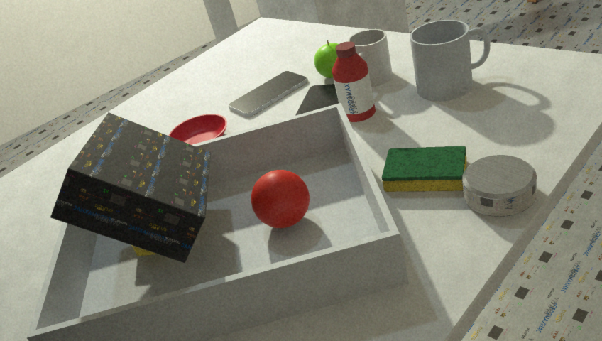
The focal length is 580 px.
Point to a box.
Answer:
[137,188]

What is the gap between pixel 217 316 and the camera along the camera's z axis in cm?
62.6

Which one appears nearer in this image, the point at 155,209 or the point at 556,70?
the point at 155,209

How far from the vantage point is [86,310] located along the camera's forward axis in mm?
724

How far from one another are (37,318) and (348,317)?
331 mm

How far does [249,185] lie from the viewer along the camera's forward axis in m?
0.859

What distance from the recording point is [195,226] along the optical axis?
24.56 inches

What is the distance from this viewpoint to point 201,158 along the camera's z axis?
2.559ft

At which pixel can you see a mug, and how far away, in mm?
(445,60), 888 mm

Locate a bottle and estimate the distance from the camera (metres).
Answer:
[353, 83], 0.899 metres

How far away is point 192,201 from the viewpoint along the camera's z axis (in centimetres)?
64.4

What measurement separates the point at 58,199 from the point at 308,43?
29.82 inches

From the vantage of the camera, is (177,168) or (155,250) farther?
(177,168)

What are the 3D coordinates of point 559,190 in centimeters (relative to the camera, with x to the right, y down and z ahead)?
(32.0, 2.4, 72.2)

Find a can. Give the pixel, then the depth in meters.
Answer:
[500,185], 0.684 meters

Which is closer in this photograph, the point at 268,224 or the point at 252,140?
the point at 268,224

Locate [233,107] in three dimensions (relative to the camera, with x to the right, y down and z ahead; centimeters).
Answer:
(-12.4, -11.4, 106.3)

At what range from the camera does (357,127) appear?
3.037 feet

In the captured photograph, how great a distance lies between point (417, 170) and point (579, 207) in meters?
1.251

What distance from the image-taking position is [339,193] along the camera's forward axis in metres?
0.795

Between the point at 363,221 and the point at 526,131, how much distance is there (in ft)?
0.906
